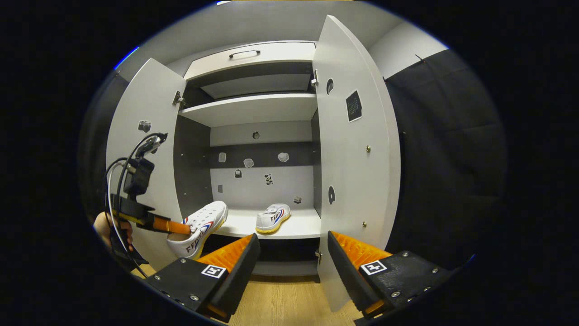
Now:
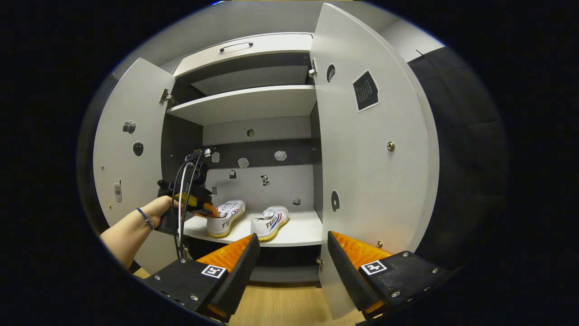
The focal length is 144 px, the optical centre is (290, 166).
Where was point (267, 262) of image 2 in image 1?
[269, 256]
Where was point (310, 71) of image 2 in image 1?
[312, 81]
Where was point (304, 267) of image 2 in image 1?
[303, 261]
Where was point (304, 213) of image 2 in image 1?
[304, 210]
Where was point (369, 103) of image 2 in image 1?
[356, 116]
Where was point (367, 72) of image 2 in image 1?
[356, 91]
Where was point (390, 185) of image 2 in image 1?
[368, 177]
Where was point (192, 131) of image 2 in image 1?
[201, 133]
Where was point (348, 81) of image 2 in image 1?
[343, 96]
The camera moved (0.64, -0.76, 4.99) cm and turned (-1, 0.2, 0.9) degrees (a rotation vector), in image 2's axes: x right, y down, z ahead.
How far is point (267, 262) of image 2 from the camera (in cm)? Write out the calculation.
Match in image 1: (269, 256)
Lens distortion: too large to triangulate
Estimated depth ~ 44.8 cm
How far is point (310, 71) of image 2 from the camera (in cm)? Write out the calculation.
Match in image 1: (312, 81)
Lens distortion: too large to triangulate
Estimated depth ~ 31.0 cm
